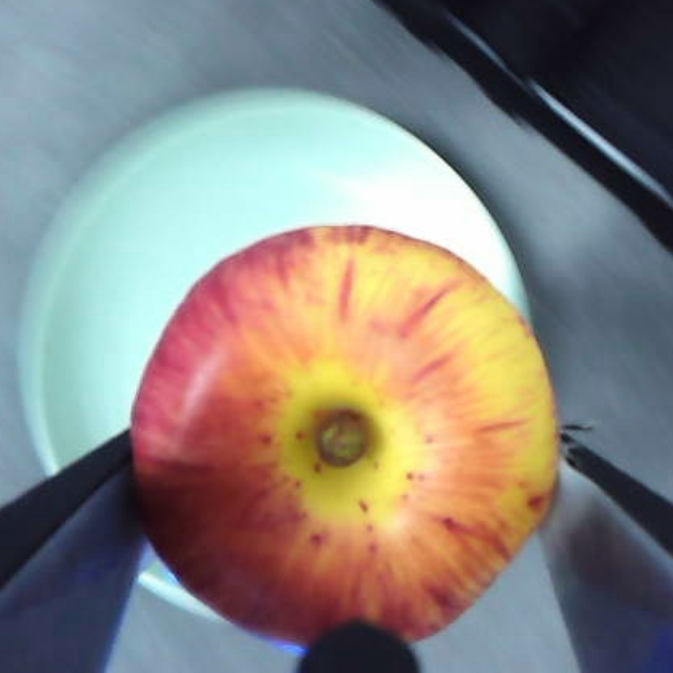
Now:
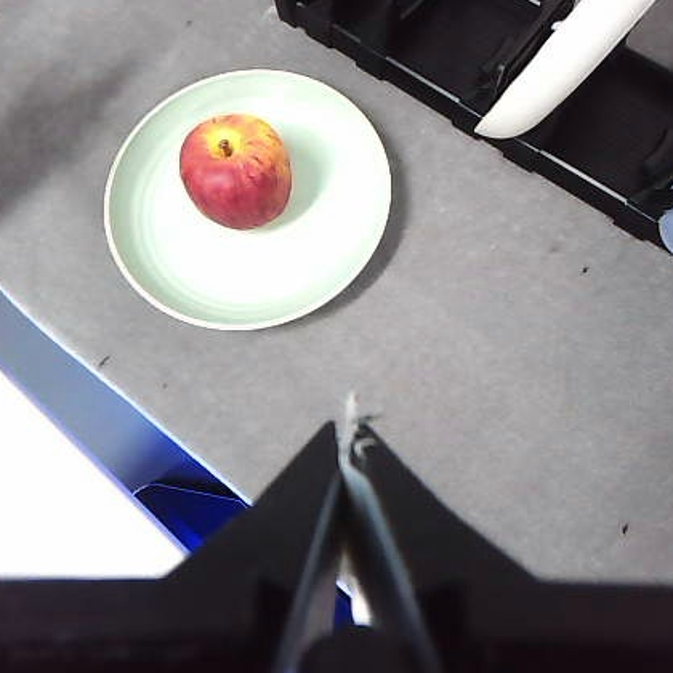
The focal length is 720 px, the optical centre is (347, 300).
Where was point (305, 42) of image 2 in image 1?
[396, 33]
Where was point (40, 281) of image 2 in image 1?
out of view
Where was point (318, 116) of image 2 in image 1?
[402, 191]
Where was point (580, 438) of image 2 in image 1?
out of view
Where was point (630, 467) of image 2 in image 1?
out of view
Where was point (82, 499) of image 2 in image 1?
out of view
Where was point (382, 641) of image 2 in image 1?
on the gripper
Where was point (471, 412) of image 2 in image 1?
out of view
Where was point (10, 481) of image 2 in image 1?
out of view
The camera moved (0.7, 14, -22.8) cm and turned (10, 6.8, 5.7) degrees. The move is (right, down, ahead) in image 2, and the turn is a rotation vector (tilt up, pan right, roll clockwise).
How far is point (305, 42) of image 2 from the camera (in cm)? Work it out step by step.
In image 1: (396, 33)
Lens distortion: small
Without the rotation = (396, 33) rotated by (-10, -6.8, -5.7) degrees = (291, 169)
Shift in y = 169 − 42 = 127 px
Pixels from centre = 169 − 300 = -131 px
Depth = (focal length × move down − pixels from centre × move ahead) / shift = (720 × 14 − (-131) × (-22.8)) / 127 = (10080 − 2986.8) / 127 = 7093.2 / 127 = 55.9 cm
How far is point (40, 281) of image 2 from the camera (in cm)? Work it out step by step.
In image 1: out of view, so can't triangulate
Depth ≈ 50.9 cm
